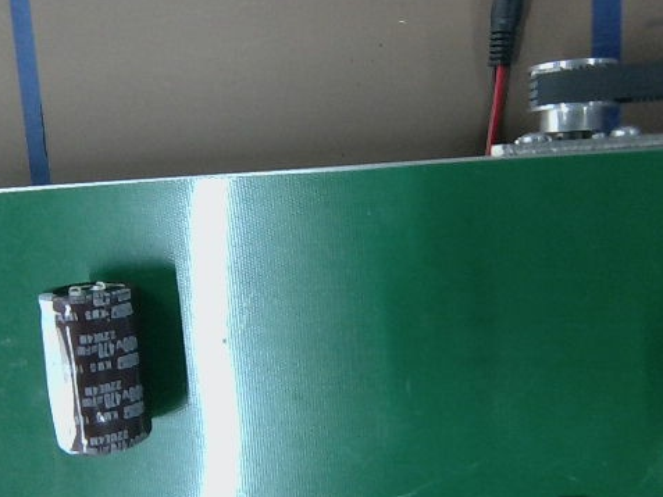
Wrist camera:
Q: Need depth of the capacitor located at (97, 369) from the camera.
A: The capacitor located at (97, 369) sits about 8.2 inches away.
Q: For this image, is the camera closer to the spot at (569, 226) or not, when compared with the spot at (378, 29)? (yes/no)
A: yes
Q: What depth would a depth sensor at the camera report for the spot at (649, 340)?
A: Maybe 7.2 inches.
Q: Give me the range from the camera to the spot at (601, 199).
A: Approximately 7.1 inches.
